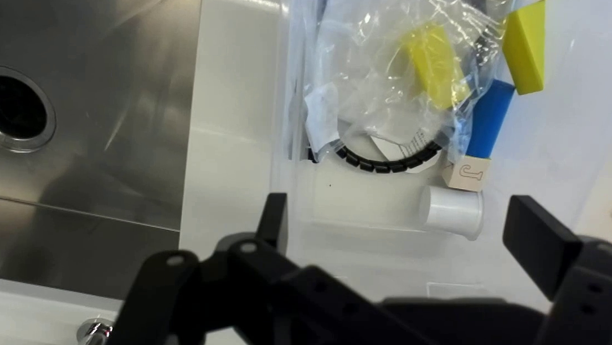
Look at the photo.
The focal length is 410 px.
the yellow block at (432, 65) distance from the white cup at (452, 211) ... 12 cm
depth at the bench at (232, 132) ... 37 cm
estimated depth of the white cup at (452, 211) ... 34 cm
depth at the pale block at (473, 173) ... 33 cm
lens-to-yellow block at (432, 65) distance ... 30 cm
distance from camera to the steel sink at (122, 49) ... 51 cm
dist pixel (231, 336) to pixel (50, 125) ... 37 cm
